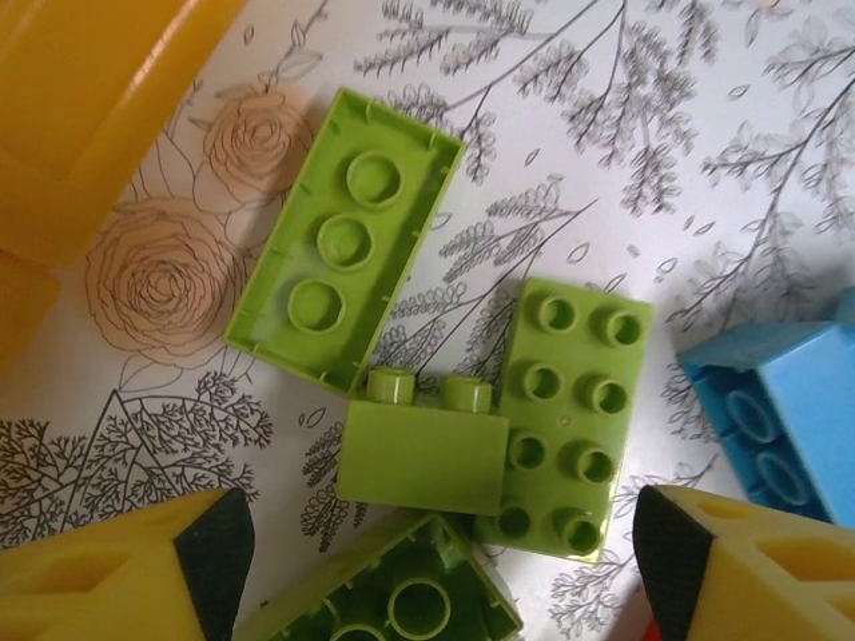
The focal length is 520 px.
- If the box drawn around the lime green brick located at (325, 283) is expanded until it covers the blue brick located at (772, 386) too, which vertical edge of the box stays where it was, the left or right one?
A. right
B. left
- B.
- If the blue brick located at (772, 386) is handed over to where the lime green brick located at (325, 283) sits, which way does it travel in the image, left or right?
A. right
B. left
- B.
